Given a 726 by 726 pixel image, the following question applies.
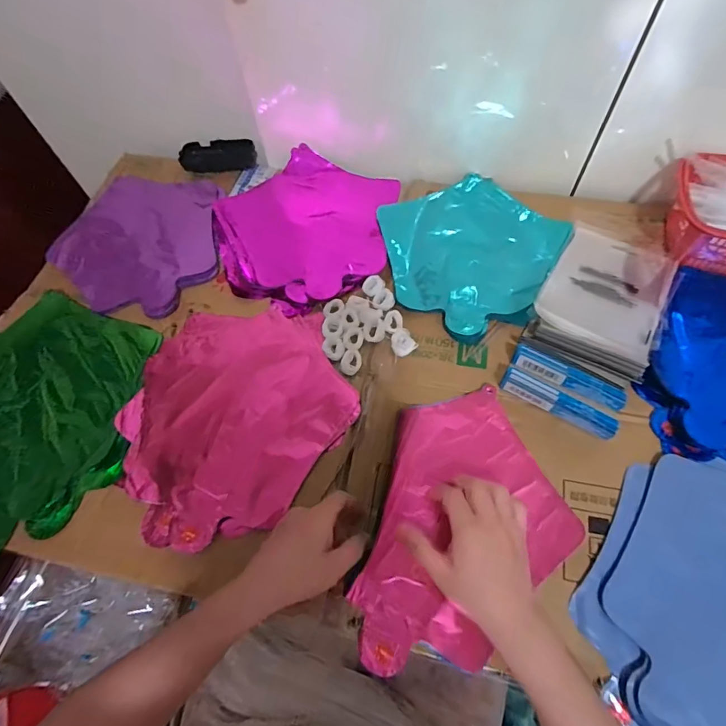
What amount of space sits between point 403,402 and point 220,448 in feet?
0.650

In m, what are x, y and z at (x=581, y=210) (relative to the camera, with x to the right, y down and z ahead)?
(0.315, -0.220, 0.634)

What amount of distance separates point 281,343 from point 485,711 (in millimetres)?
460

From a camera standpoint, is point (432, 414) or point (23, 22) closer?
point (432, 414)

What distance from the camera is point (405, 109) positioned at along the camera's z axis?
0.596 m

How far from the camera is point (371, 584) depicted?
40.3cm

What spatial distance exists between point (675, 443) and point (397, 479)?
11.01 inches

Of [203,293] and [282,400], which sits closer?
[282,400]

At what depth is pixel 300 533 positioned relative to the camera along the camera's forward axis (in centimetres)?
36.2

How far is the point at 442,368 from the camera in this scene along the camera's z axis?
0.495 m

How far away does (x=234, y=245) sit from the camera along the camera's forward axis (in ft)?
1.951

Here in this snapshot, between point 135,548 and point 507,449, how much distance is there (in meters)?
0.378

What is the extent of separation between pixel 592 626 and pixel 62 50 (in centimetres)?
138.3

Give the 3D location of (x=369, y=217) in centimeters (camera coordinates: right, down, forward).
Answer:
(0.8, -20.2, 60.8)

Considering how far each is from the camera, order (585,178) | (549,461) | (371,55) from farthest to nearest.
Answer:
(585,178), (371,55), (549,461)

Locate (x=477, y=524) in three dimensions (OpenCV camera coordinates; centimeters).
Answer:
(9.4, 13.3, 36.4)

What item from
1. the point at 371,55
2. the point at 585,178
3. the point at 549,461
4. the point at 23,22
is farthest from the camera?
the point at 23,22

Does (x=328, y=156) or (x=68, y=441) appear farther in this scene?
(x=328, y=156)

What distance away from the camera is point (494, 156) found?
61.8 cm

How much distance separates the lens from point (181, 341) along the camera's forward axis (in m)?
0.521

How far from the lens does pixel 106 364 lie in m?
0.506

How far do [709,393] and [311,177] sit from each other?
57.3cm

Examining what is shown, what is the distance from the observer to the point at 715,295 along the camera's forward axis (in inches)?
20.37
